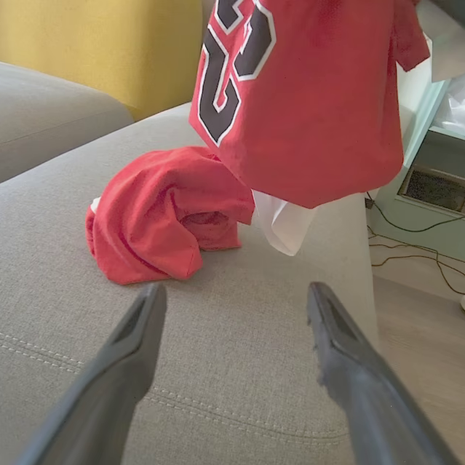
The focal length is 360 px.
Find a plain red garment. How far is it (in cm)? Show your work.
Position in the image: (153, 219)
Opposite edges: (132, 161), (199, 268)
Span in pixels = √((199 - 132)² + (268 - 161)²) = 126 px
Real span ≈ 11.5 cm
Distance from the camera = focal length × real span / span in pixels = 360 × 11.5 / 126 = 32.9 cm
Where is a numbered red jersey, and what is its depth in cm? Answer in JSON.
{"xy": [306, 109], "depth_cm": 22.7}
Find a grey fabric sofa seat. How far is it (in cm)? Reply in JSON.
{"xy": [1, 291], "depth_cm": 31.8}
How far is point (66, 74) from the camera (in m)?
1.003
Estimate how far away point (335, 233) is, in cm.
50.8
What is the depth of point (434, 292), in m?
1.123
